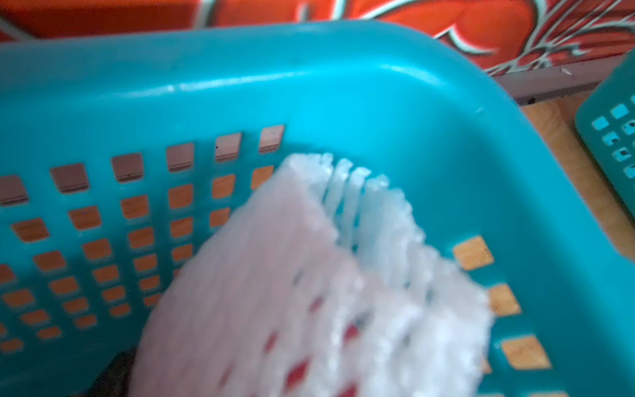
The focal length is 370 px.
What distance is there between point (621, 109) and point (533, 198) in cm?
21.8

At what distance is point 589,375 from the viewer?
8.2 centimetres

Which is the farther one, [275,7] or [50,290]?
[275,7]

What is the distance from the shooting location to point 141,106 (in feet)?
0.193

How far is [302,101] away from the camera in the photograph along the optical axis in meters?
0.078

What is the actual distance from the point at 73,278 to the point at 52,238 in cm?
2.0

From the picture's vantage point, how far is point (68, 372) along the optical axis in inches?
4.68

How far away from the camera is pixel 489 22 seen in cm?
23.6

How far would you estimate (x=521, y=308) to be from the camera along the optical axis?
0.294ft

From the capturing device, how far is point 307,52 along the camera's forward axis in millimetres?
72

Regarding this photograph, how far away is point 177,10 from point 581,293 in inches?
5.53

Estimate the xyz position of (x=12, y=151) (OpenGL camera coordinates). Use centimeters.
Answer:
(-5.0, 0.7, -5.3)

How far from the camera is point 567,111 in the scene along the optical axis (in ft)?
0.937

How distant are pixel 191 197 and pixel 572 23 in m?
0.316

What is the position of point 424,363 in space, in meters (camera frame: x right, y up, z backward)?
(0.017, -0.025, -0.066)

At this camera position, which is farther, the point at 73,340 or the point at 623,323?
the point at 73,340

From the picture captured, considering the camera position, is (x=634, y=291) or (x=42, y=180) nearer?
(x=42, y=180)

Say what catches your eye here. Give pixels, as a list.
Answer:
- foam net (300, 329)
